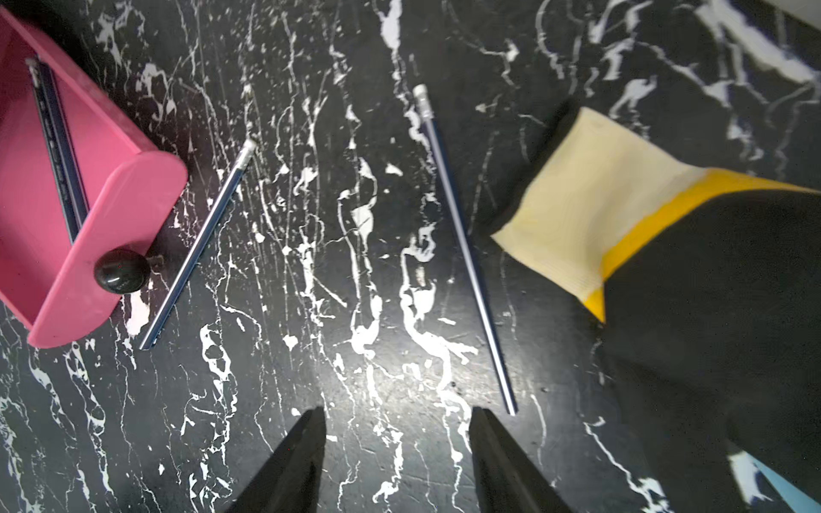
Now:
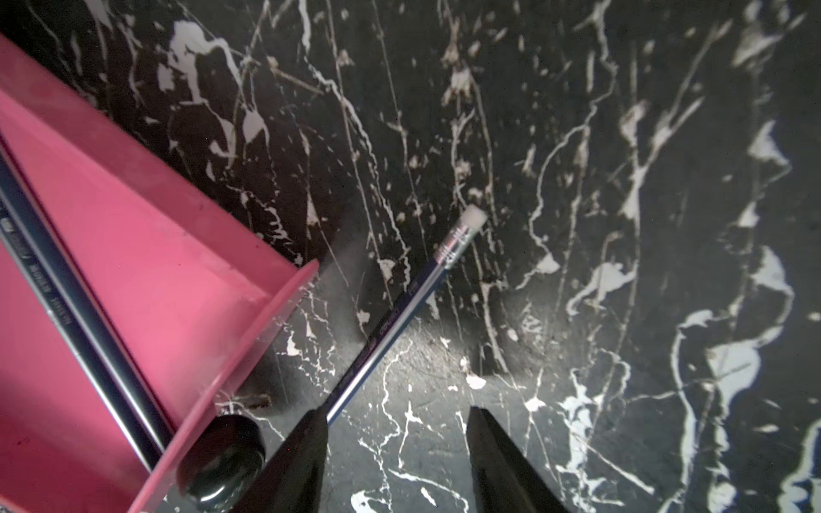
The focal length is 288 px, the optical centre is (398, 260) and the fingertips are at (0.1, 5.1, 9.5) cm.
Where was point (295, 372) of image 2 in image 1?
[176, 238]
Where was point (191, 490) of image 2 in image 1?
[101, 274]
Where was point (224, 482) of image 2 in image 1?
[119, 276]
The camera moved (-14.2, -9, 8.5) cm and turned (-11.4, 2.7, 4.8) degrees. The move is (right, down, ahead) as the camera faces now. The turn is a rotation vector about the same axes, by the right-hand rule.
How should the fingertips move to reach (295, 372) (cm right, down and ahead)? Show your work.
Match in image 1: (176, 238)
Lens distortion: small
Without the rotation = (176, 238) rotated by (11.4, -2.7, -4.8) degrees = (143, 198)
Disparity in y = 198 - 372 = -174 px
Pixels from centre = 198 - 260 = -62 px
Depth = (focal length × move down - pixels from centre × move ahead) / disparity = (288 × (-9) - (-62) × 8.5) / (-174) = (-2592 - (-527)) / (-174) = -2065 / (-174) = 11.9 cm
Right of the camera ≈ -4.2 cm
Down from the camera ≈ 4.3 cm
From the fingertips = (right, down, depth) - fingertips = (-4.2, 4.3, 11.9) - (0.1, 5.1, 9.5) = (-4.3, -0.8, 2.4) cm
Between the fingers? no
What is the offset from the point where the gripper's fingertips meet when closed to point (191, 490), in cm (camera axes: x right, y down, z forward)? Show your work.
Match in image 1: (101, 274)
Lens distortion: small
Without the rotation = (101, 274) rotated by (11.4, -2.7, -4.8) degrees = (71, 243)
Disparity in y = 243 - 490 = -247 px
Pixels from centre = 243 - 260 = -17 px
Depth = (focal length × move down - pixels from centre × move ahead) / disparity = (288 × (-9) - (-17) × 8.5) / (-247) = (-2592 - (-144.5)) / (-247) = -2447.5 / (-247) = 9.9 cm
Right of the camera ≈ -7.1 cm
Down from the camera ≈ 7.4 cm
From the fingertips = (right, down, depth) - fingertips = (-7.1, 7.4, 9.9) - (0.1, 5.1, 9.5) = (-7.2, 2.3, 0.4) cm
Between the fingers? no
